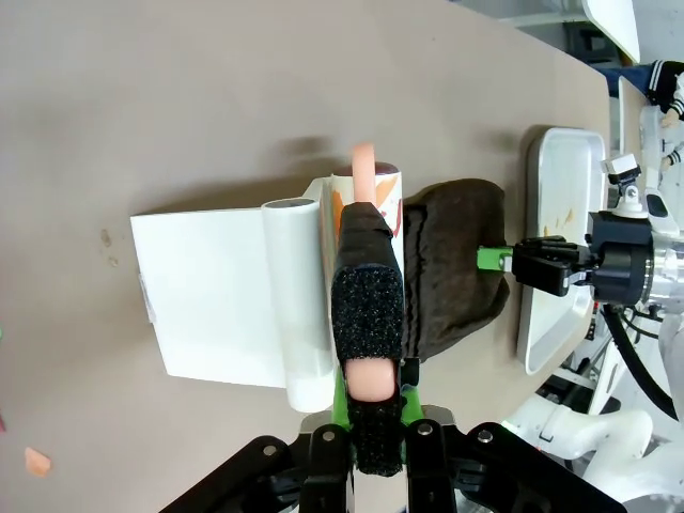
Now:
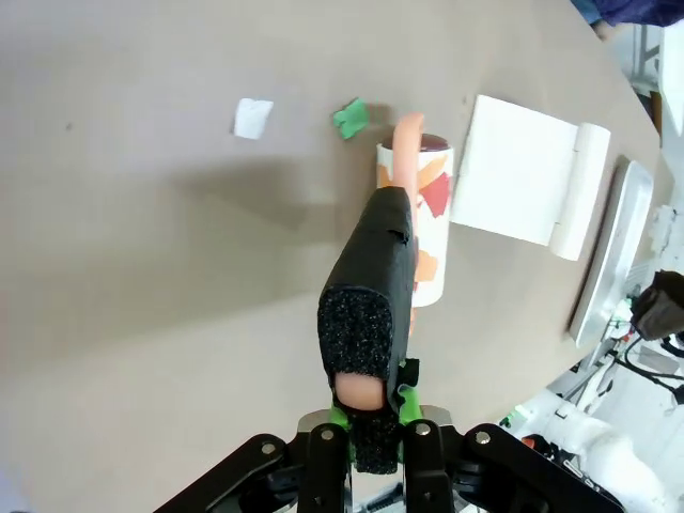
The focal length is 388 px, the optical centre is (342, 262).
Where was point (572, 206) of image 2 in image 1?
[286, 341]
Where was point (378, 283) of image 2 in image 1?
on the gripper
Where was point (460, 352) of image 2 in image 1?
hidden
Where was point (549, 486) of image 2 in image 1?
on the gripper
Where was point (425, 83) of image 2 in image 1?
[43, 248]
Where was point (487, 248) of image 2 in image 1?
hidden
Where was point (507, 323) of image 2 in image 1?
hidden
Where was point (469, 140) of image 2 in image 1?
[144, 275]
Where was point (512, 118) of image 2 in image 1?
[176, 230]
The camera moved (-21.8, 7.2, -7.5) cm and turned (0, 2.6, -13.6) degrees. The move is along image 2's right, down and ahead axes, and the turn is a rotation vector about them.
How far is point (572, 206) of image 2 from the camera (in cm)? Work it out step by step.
Match in image 1: (286, 341)
Lens distortion: too large to triangulate
Depth ~ 25.7 cm
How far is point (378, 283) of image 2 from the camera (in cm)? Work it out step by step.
Match in image 1: it moves with the camera, so can't triangulate
Depth ~ 9.2 cm
